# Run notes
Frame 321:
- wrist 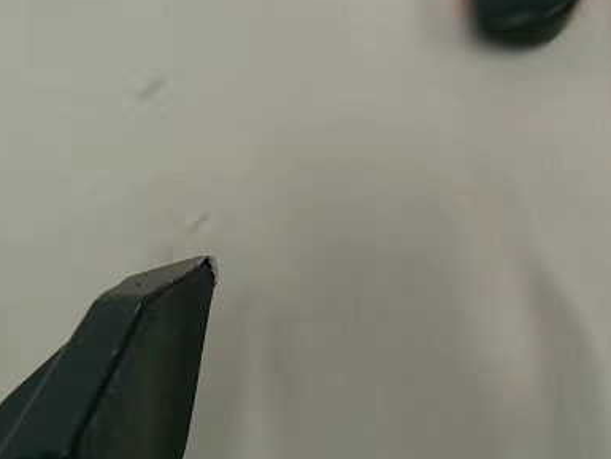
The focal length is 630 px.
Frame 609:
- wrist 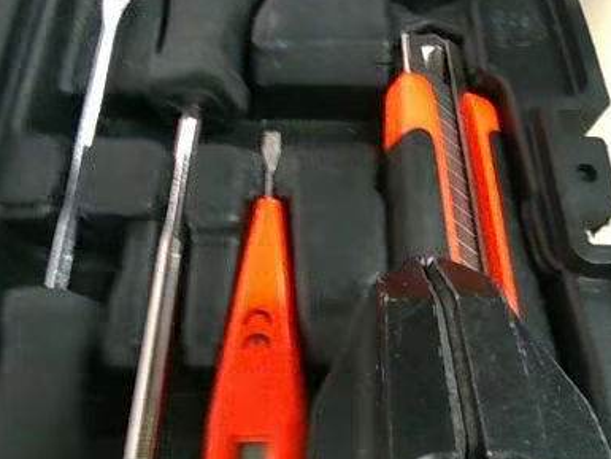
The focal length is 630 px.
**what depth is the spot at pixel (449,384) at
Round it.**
6 centimetres

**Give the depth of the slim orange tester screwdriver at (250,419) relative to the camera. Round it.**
11 centimetres

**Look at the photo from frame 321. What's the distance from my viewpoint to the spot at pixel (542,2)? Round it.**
17 centimetres

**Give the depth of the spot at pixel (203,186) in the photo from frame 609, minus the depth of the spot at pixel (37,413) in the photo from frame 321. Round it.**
7 centimetres

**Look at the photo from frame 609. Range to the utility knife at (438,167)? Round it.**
13 centimetres

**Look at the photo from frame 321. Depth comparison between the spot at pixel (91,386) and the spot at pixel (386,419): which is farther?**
the spot at pixel (386,419)

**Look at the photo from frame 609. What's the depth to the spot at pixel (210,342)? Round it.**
12 centimetres

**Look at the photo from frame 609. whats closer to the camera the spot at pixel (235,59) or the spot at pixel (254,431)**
the spot at pixel (254,431)

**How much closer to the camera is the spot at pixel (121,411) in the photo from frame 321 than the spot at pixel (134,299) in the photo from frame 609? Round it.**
6 centimetres

